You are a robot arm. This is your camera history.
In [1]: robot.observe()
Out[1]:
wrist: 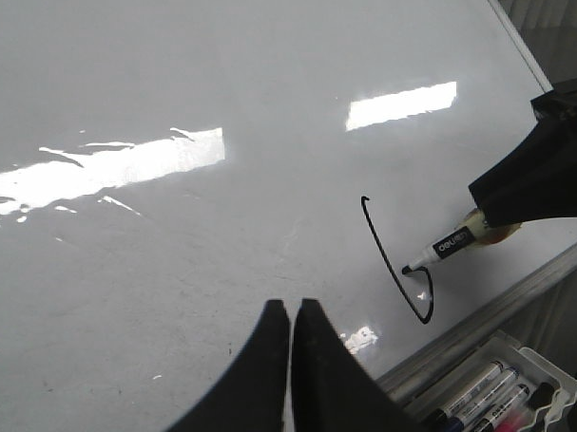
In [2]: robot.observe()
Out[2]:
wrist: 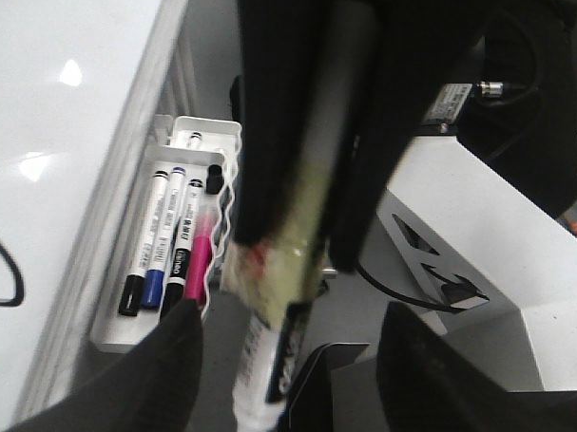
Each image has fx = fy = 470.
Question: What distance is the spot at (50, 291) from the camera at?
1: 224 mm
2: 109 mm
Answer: 1

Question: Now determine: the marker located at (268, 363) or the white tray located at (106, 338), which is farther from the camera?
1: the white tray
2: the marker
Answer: 1

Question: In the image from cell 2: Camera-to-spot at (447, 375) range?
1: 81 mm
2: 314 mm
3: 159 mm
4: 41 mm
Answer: 1

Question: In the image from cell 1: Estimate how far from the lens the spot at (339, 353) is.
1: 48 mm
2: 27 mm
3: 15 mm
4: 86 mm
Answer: 4

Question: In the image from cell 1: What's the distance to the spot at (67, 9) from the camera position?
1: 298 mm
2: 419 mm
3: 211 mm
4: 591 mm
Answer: 1

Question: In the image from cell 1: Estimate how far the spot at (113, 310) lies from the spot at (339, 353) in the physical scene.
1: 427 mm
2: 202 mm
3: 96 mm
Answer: 2

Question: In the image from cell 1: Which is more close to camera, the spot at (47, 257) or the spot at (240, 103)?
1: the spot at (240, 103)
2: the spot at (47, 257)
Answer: 2

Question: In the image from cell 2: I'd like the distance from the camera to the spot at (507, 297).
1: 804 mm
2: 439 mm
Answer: 2

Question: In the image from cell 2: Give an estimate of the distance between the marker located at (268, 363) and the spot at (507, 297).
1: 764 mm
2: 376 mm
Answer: 2

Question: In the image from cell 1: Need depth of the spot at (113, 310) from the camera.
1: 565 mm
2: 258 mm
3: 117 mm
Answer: 2

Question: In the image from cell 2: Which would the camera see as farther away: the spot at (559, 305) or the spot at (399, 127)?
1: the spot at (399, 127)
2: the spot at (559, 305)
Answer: 2

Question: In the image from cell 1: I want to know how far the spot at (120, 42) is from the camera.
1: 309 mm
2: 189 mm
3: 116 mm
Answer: 1

